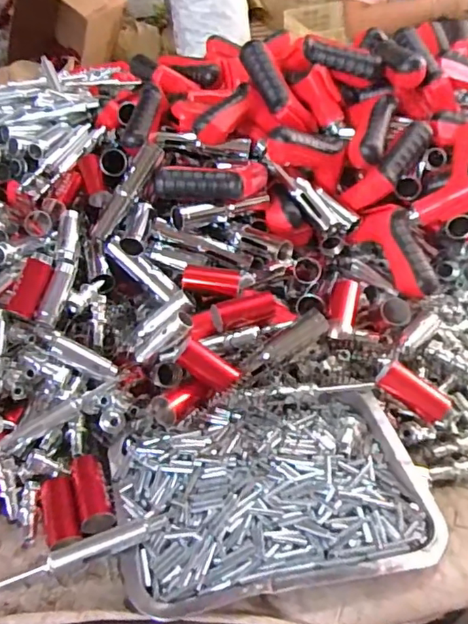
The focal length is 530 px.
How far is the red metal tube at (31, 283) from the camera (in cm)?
55.0
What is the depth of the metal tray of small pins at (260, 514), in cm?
45.0
